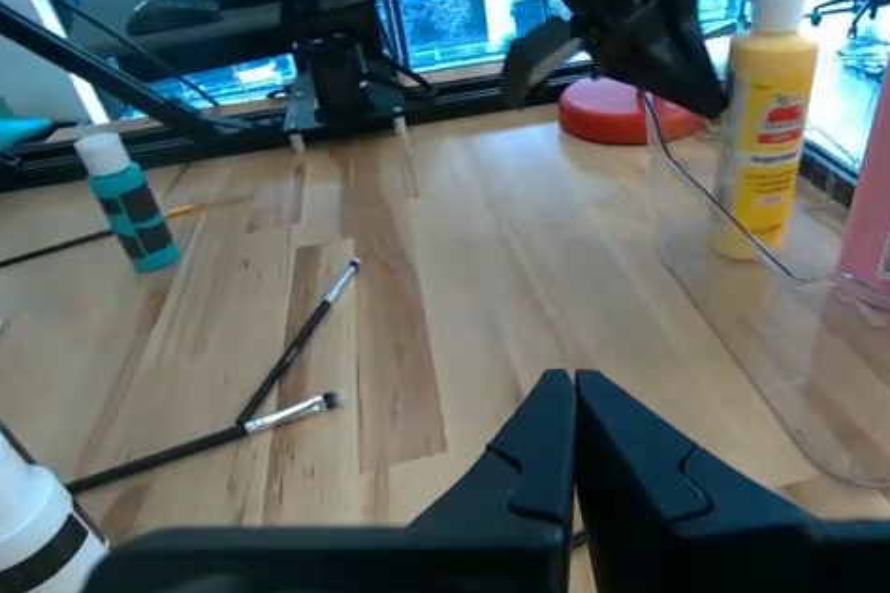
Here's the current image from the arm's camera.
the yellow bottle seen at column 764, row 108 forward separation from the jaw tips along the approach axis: 0.263m
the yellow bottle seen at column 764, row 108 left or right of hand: right
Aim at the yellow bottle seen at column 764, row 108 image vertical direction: up
